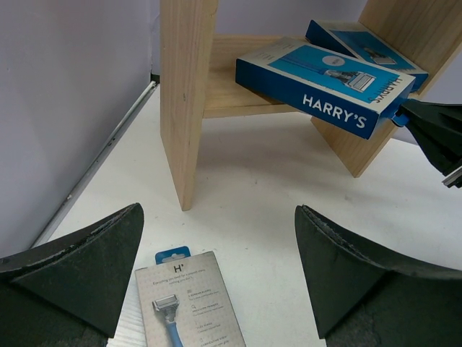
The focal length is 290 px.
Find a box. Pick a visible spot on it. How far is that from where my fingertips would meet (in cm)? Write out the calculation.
Where the fingertips would meet: at (219, 209), depth: about 14.9 cm
Box: at (349, 92), depth: about 29.9 cm
Ahead = object depth - fingertip depth = 29.9 - 14.9 = 15.0 cm
Right of the fingertips: about 13.2 cm
Down from the fingertips: about -10.7 cm
Total distance = sqrt(ahead^2 + right^2 + down^2) = sqrt(15.0^2 + 13.2^2 + (-10.7)^2) = 22.7 cm
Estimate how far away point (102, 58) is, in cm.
50.0
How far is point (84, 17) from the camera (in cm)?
41.6
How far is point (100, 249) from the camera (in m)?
0.100
